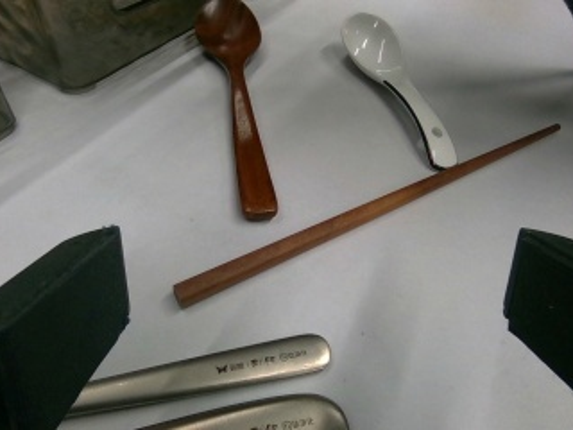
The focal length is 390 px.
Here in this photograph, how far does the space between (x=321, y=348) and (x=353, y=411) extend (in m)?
0.021

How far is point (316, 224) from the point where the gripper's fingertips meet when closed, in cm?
5.7

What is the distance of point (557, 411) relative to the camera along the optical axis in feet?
0.436

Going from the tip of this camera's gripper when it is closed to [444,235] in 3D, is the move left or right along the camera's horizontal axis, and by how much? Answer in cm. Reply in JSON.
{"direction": "right", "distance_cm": 6.4}

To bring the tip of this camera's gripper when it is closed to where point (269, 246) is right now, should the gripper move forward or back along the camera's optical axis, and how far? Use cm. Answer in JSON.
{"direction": "forward", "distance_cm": 3.9}

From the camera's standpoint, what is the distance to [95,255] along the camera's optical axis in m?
0.069

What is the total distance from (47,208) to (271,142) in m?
0.106

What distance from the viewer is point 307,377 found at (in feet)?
0.418

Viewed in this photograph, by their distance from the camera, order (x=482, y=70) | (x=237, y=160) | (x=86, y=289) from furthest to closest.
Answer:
(x=482, y=70) > (x=237, y=160) > (x=86, y=289)

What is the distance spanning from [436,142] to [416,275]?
0.265ft

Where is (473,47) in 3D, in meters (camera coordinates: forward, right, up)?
(0.312, 0.150, 0.134)

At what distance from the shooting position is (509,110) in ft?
0.841

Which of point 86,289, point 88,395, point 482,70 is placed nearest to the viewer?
point 86,289

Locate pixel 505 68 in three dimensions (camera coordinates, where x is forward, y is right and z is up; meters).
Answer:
(0.295, 0.166, 0.111)

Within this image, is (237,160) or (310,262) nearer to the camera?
(310,262)

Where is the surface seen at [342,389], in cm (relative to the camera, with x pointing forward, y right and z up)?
(12.7, 1.8, -5.7)

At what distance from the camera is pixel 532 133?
9.52 inches

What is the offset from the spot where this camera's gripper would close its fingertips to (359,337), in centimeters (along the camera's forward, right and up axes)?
(2.6, 1.8, -3.6)

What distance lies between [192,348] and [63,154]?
11.1cm

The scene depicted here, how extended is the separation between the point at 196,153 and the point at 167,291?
7.5cm

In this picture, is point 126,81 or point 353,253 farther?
point 126,81

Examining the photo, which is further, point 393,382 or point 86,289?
point 393,382

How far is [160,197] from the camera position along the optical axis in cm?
16.7

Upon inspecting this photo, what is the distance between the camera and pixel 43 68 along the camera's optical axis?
0.197 metres

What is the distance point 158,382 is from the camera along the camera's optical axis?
117mm

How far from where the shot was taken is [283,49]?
0.874 feet

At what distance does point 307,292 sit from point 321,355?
0.026 metres
